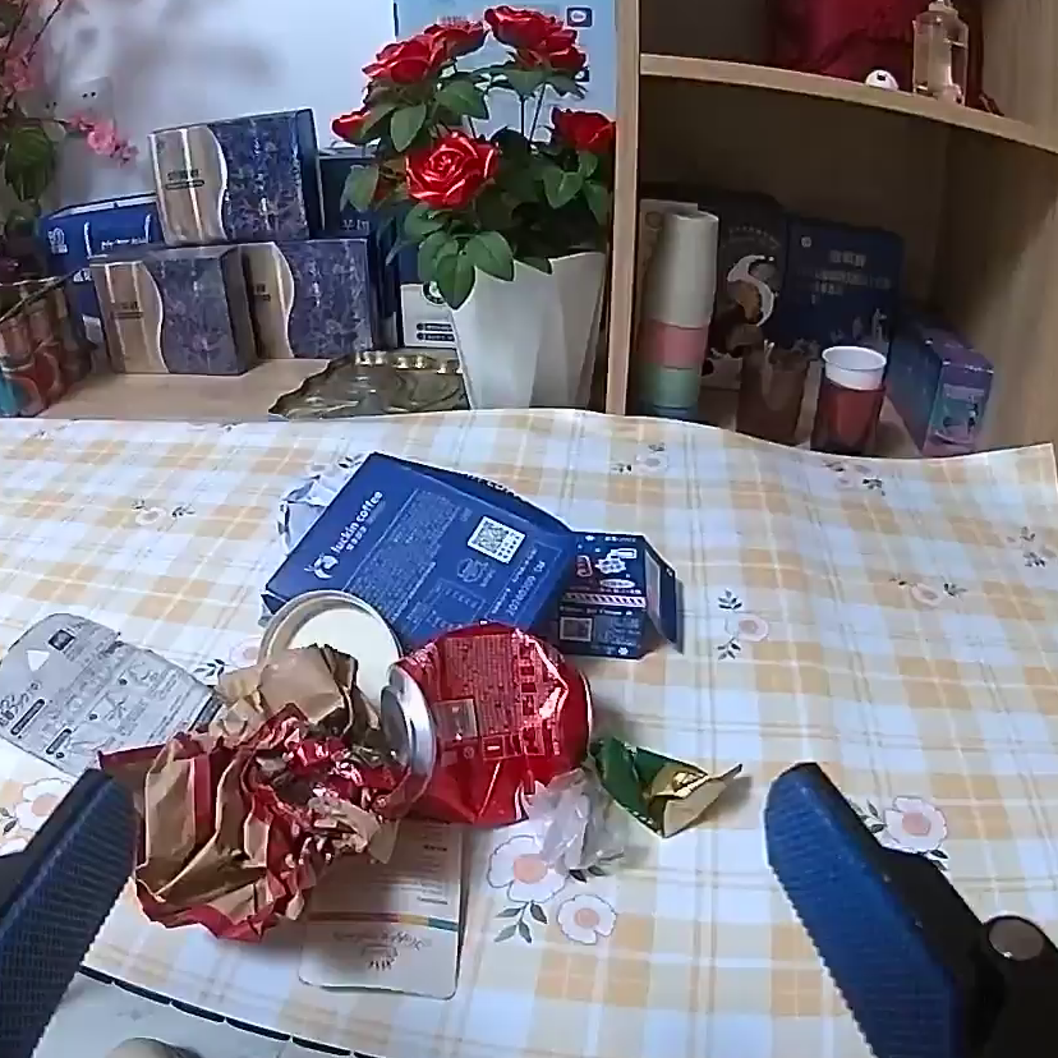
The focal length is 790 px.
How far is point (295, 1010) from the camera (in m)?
0.297
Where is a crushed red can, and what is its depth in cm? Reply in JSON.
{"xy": [498, 717], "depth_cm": 38.3}
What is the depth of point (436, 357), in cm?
97.9
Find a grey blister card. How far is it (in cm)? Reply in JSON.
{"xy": [83, 691], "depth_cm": 37.9}
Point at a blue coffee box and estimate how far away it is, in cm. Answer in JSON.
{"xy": [422, 551], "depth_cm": 45.4}
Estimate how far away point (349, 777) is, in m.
0.319
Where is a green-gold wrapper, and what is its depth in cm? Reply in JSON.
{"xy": [665, 781], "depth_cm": 36.7}
